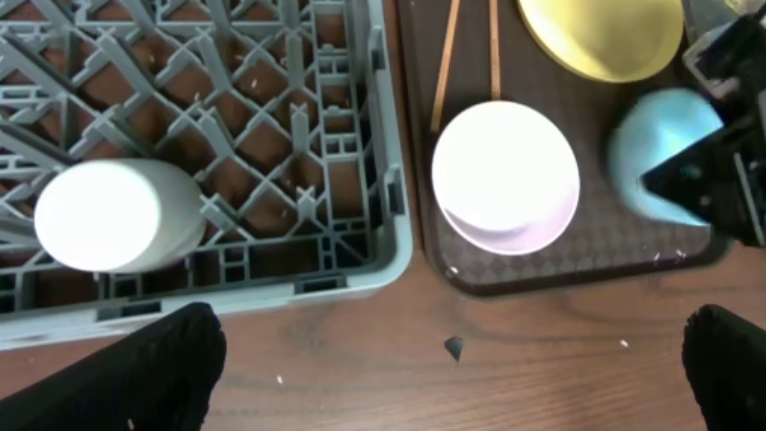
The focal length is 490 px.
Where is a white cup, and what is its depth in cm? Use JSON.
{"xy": [112, 213], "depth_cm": 24.9}
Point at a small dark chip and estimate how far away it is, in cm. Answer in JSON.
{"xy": [452, 347], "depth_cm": 37.9}
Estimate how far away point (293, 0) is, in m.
0.395
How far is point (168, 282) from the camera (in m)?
0.327
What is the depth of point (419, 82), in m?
0.426
